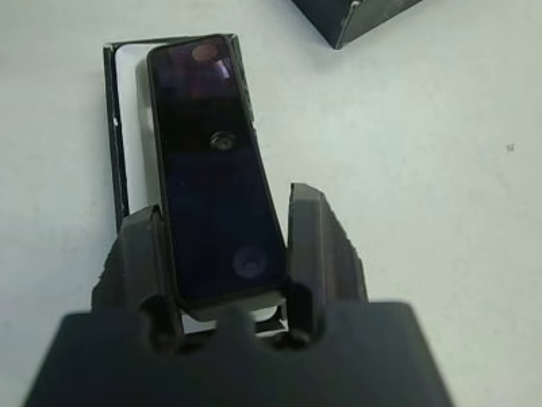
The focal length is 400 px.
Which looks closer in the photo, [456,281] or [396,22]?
[456,281]

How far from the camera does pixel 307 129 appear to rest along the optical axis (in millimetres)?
171

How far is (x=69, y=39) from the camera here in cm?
16.8

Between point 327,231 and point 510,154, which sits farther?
point 510,154

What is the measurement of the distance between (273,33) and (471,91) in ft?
0.31

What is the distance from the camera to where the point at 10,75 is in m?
0.16

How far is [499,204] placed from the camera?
0.17 m

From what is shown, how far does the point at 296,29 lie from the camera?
0.615 ft

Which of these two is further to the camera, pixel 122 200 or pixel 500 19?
pixel 500 19

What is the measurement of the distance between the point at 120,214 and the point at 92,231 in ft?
0.07

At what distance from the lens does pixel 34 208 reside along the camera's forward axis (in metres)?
0.14

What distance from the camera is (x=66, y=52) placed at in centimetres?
16.6

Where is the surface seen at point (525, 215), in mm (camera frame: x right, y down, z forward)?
(106, 5, 175)

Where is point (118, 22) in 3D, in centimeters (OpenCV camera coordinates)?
(-6.7, -7.9, 17.4)

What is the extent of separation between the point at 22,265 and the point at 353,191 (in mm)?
128

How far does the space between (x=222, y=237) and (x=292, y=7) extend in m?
0.14

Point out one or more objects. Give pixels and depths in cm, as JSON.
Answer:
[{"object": "box", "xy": [120, 161], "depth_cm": 13.2}]

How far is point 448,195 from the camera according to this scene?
0.17m
